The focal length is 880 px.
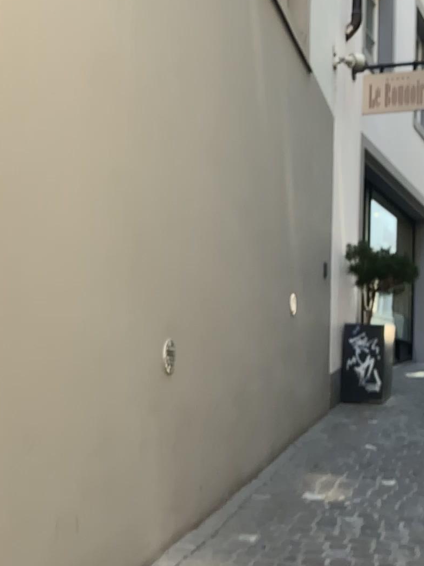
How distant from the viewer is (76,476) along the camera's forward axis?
118 inches

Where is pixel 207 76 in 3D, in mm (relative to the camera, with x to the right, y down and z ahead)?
(-21, -1017, 4459)

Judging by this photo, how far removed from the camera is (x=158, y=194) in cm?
374

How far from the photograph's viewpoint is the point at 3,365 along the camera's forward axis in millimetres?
2590

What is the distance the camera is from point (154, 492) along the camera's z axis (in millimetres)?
3649

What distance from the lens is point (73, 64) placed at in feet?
9.82

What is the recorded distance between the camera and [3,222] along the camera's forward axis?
2.60 m

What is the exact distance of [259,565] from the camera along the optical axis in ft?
11.6

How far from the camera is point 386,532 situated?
13.1 feet

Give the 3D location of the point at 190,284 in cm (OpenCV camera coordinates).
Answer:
(-10, 1, 418)

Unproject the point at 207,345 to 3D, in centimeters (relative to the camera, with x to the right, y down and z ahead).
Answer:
(-2, 32, 444)

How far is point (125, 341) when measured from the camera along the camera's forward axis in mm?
3392

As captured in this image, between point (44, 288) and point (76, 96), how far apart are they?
67 centimetres
